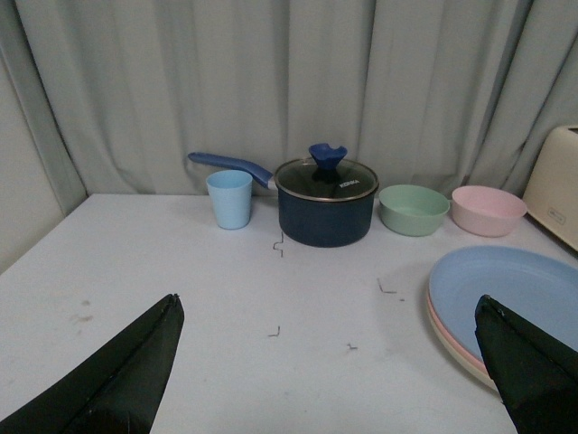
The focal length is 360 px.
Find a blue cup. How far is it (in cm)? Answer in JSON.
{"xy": [229, 185], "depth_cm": 63.1}
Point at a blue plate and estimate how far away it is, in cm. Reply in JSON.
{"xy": [533, 284], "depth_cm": 47.3}
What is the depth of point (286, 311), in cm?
45.9
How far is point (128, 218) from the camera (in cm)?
65.5
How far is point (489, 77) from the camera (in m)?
0.563
